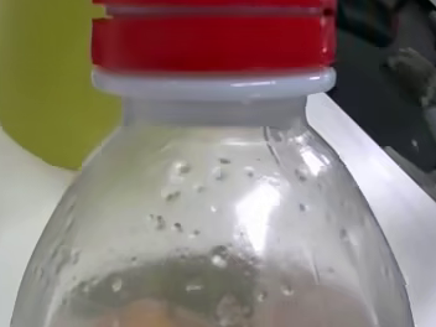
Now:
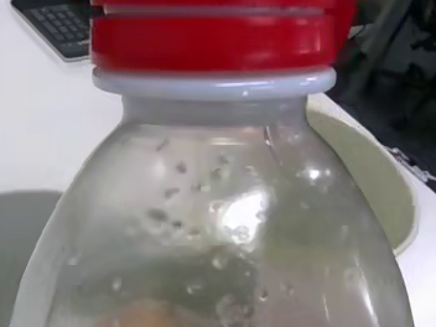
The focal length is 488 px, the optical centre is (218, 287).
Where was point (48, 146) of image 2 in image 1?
out of view
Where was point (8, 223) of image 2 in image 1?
out of view
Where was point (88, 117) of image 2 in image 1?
out of view
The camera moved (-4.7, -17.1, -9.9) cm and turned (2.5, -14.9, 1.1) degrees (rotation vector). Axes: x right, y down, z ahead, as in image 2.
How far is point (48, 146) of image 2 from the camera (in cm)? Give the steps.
Same point in image 1: out of view, so can't triangulate
Depth by eye ≈ 66.4 cm
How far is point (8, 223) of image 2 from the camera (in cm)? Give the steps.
Same point in image 1: out of view, so can't triangulate
Depth by eye ≈ 34.4 cm
